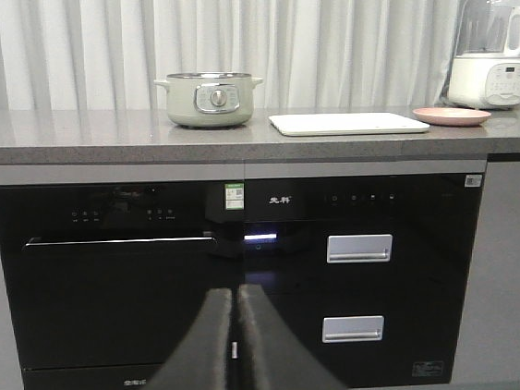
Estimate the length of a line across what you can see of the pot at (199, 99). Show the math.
Actual size ~ 23.0 cm
Edge pixels: (167, 99), (252, 99)
Size in pixels = 252 - 167 = 85 px
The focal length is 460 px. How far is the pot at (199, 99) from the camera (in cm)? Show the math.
Distance from the camera = focal length * actual size / size in pixels = 460 * 23.0 / 85 = 124.5 cm
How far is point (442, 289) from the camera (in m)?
1.19
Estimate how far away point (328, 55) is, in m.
1.64
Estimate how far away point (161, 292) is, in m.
1.16
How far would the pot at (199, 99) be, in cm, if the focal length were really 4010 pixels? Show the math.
Distance from the camera = focal length * actual size / size in pixels = 4010 * 23.0 / 85 = 1085.1 cm
